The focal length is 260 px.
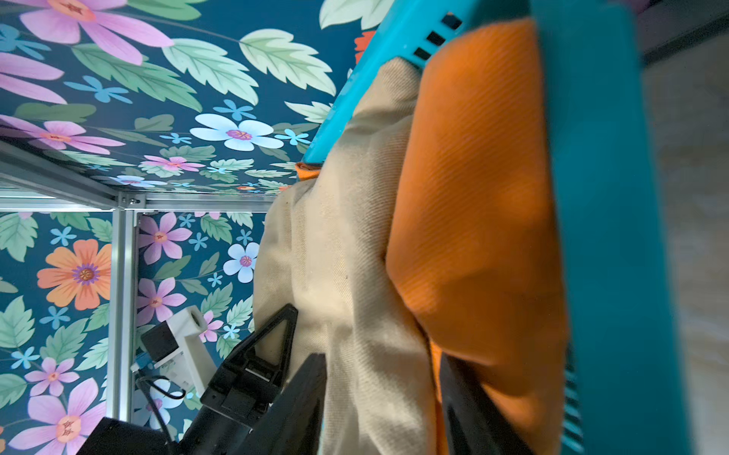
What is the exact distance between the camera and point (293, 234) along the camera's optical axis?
9.84 inches

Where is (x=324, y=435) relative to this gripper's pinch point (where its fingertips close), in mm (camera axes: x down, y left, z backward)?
(61, 26, -49)

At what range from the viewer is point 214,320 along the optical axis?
1.850ft

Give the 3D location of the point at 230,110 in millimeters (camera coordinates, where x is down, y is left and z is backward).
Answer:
(-95, 124, -227)

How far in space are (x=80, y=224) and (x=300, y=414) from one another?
0.67 meters

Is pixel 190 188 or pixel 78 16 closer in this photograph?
pixel 78 16

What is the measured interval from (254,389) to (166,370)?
0.08m

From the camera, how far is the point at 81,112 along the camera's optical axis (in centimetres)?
21.8

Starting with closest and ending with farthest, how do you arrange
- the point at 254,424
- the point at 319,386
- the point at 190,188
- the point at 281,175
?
the point at 319,386 < the point at 254,424 < the point at 281,175 < the point at 190,188

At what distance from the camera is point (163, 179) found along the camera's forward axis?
16.76 inches

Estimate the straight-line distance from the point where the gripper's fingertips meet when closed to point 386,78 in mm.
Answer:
133

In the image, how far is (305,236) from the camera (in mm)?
227

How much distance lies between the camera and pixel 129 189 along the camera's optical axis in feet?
1.56

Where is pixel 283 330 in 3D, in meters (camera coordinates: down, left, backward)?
(0.100, 0.087, -0.259)

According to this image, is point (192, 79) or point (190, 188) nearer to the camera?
point (192, 79)

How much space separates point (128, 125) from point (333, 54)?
0.22 metres

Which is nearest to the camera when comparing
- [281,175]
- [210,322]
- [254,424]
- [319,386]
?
[319,386]

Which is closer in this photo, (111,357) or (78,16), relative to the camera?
(78,16)

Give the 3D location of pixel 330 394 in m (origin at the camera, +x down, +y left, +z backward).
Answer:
(0.095, 0.023, -0.152)

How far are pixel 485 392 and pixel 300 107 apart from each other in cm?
23.1

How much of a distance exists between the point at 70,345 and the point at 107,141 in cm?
44.2

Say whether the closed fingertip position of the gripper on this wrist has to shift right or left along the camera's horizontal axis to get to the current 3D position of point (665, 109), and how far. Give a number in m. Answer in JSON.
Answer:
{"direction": "right", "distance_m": 0.133}

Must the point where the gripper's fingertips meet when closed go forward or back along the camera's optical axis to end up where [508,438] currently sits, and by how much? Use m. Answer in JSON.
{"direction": "back", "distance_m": 0.035}

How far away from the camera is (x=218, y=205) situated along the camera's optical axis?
550 mm

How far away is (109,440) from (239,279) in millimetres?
395

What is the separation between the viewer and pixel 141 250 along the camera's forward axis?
1.691 ft

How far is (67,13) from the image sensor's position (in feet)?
0.43
